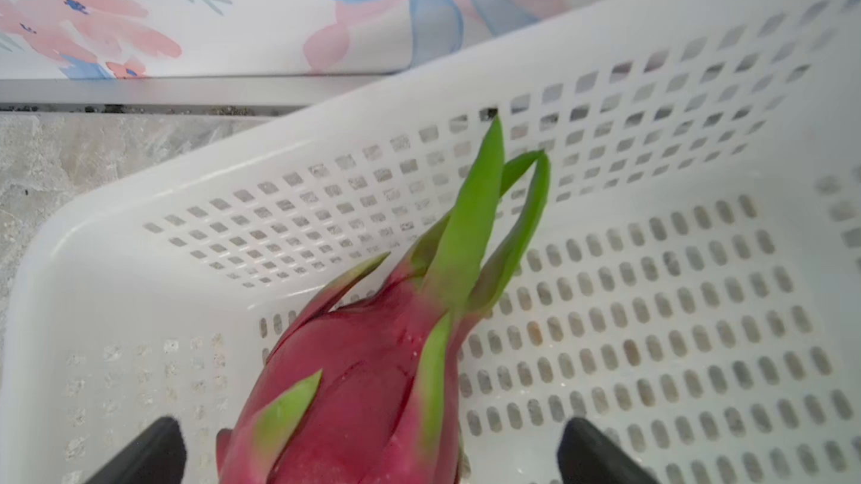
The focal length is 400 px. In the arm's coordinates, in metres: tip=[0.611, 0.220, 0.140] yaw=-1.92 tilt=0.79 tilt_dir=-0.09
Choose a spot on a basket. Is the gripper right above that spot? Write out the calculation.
Basket: at (696, 349)
Where the gripper would land: (404, 416)
Error right in the picture ~ 0.117 m
Error up in the picture ~ 0.019 m
Picture right, in the arm's axes = (cos(yaw), sin(yaw)) = (cos(-1.92), sin(-1.92)) = (-0.342, -0.940)
Picture up, in the arm's axes = (-sin(yaw), cos(yaw)) = (0.940, -0.342)
Move = error right * picture right + error up * picture up = 0.117 * (-0.342, -0.940) + 0.019 * (0.940, -0.342) = (-0.022, -0.116) m
Goal = tip + move = (0.611, 0.220) + (-0.022, -0.116) = (0.589, 0.104) m
Length of the move = sqrt((-0.022)**2 + (-0.116)**2) = 0.118 m
Lined up (within 0.02 m)? 0.118 >= 0.02, so no
